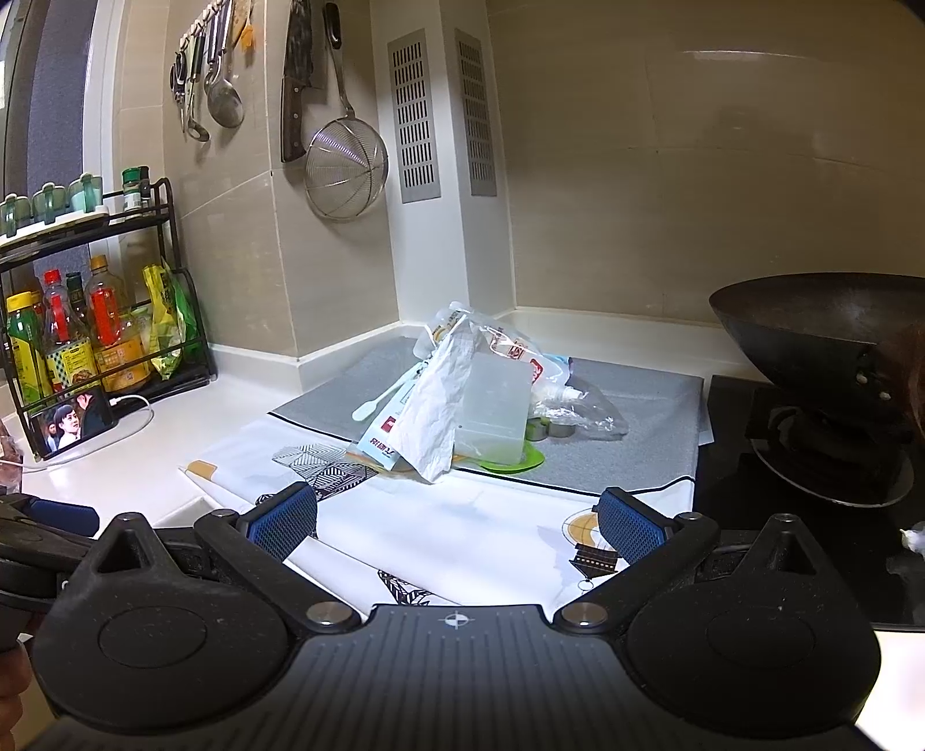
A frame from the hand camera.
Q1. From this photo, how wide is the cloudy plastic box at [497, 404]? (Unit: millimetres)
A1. 59 mm.

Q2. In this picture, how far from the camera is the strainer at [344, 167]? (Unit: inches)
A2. 21.3 in.

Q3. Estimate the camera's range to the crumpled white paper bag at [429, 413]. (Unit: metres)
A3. 0.375 m.

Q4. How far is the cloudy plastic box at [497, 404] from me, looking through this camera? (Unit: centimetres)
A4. 38.7 cm.

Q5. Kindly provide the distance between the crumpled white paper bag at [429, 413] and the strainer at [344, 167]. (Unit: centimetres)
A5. 40.0 cm.

